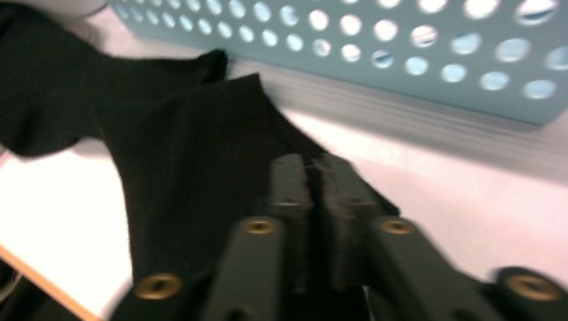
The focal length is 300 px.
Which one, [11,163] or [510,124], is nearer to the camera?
[510,124]

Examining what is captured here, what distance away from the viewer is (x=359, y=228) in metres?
0.07

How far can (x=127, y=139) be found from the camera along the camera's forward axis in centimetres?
14.7

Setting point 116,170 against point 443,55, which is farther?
point 116,170

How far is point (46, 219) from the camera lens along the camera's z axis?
0.501 feet

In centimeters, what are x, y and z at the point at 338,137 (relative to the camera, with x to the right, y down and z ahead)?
(2.7, -1.2, 14.7)

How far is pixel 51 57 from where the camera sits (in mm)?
213

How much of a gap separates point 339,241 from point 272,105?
0.305ft

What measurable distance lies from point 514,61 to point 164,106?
153mm

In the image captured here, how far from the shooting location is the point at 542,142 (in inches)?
5.00

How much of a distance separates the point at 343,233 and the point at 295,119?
9.2 cm

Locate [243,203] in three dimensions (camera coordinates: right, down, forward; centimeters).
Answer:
(-1.6, 1.6, 11.5)

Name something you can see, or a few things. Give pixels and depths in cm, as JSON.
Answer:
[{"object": "black sock", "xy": [163, 132], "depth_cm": 14.9}]

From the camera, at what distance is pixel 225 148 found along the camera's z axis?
13.8 cm

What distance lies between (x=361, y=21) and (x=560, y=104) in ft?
0.27

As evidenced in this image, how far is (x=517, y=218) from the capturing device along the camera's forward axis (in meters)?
0.11

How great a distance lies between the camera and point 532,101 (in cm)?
11.9

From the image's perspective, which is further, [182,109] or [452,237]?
[182,109]
